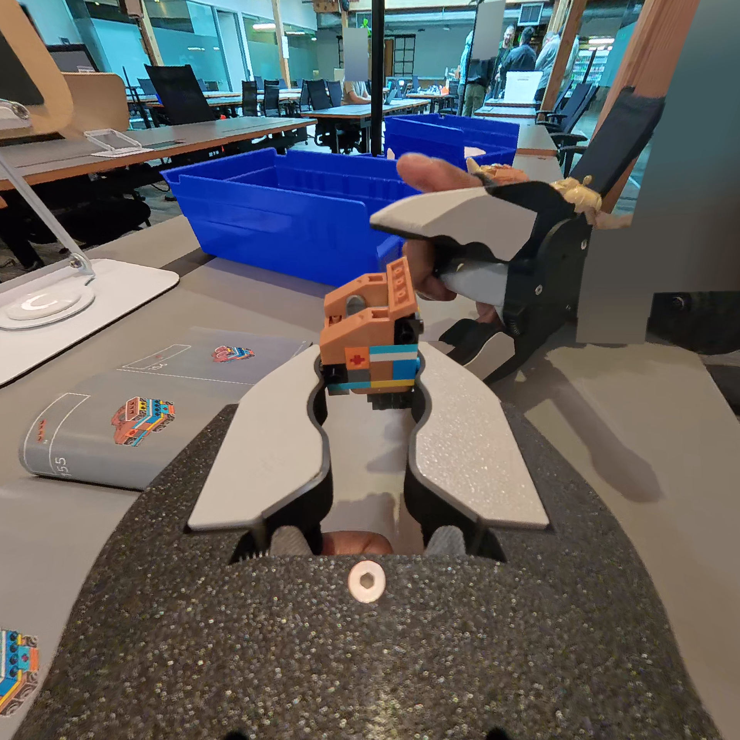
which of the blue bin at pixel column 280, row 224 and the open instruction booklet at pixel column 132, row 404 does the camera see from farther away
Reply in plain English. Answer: I'd go with the blue bin.
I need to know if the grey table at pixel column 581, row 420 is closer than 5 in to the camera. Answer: No.
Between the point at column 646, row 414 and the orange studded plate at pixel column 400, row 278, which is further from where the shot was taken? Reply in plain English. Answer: Farther: the point at column 646, row 414
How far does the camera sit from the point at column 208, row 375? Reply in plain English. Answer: Close to 9.0 in.
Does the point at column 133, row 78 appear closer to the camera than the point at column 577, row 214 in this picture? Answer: No.
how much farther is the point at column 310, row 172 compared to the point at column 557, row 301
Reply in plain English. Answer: About 11.9 in.
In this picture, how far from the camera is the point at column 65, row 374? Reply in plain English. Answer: I'd say 10.5 in.
